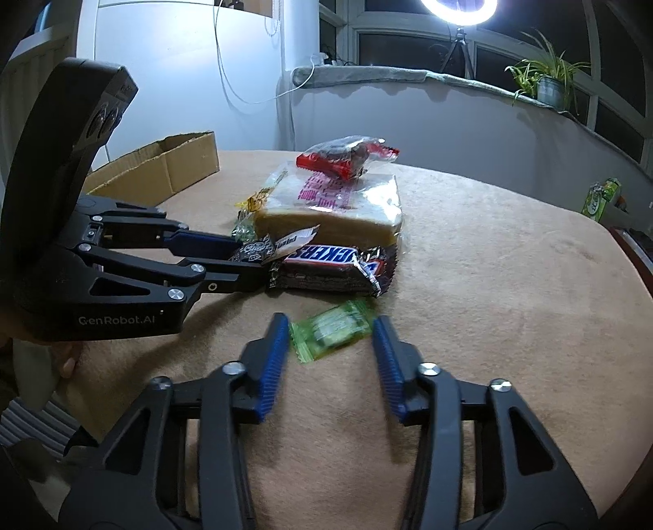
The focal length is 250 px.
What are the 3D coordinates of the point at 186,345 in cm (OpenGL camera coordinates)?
(-7.7, -4.8, -11.7)

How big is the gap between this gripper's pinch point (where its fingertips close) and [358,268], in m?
0.036

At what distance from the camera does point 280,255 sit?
0.150 metres

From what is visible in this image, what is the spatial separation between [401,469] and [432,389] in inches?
1.61

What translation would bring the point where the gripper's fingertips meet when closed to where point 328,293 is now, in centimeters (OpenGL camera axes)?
(0.0, 1.5, -2.0)

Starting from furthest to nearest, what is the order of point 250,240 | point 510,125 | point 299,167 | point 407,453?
point 510,125 → point 299,167 → point 250,240 → point 407,453

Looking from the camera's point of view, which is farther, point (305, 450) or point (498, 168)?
point (498, 168)

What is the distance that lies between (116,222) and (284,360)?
0.125 m

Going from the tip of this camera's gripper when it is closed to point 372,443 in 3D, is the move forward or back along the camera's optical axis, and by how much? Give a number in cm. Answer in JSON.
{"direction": "back", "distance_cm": 4.9}

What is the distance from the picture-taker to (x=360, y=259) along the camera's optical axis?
146 millimetres

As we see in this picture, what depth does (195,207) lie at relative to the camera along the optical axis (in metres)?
0.249

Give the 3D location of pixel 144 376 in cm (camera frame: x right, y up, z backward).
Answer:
(-9.8, -6.3, -9.7)

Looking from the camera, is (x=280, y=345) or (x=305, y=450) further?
(x=280, y=345)

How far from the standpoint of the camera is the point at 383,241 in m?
0.168

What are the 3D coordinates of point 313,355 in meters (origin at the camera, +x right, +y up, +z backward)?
(-0.007, -0.047, -0.116)

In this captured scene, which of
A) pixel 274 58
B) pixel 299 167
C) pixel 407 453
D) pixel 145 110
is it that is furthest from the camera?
pixel 274 58

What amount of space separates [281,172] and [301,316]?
125 millimetres

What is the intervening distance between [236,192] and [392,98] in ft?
1.961

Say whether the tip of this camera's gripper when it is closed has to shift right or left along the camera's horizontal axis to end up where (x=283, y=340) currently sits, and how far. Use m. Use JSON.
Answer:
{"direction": "left", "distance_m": 0.021}

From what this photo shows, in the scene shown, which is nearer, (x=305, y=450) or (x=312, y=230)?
(x=305, y=450)

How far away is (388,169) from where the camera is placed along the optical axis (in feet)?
1.082

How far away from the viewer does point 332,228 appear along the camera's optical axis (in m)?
0.172

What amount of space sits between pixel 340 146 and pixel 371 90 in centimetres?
61.8

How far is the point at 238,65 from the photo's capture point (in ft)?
1.597

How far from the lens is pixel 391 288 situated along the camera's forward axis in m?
0.153

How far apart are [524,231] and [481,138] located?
544mm

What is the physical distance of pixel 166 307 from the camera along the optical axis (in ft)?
0.272
